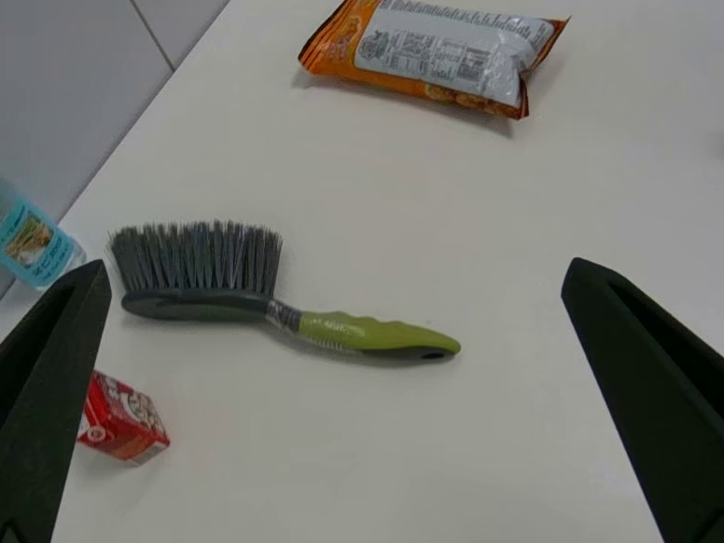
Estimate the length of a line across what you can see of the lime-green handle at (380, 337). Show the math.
True span ≈ 11.8 cm
Endpoints: (298, 324), (459, 350)
Span in pixels = sqrt((459 - 298)^2 + (350 - 324)^2) = 163 px
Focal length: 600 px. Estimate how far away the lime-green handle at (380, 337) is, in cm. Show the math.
Depth = focal length * true span / span in pixels = 600 * 11.8 / 163 = 43.4 cm
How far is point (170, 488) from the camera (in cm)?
46.6
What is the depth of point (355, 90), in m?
0.578
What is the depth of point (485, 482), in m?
0.397
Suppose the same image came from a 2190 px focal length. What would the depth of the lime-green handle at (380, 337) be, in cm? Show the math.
Depth = focal length * true span / span in pixels = 2190 * 11.8 / 163 = 158.5 cm
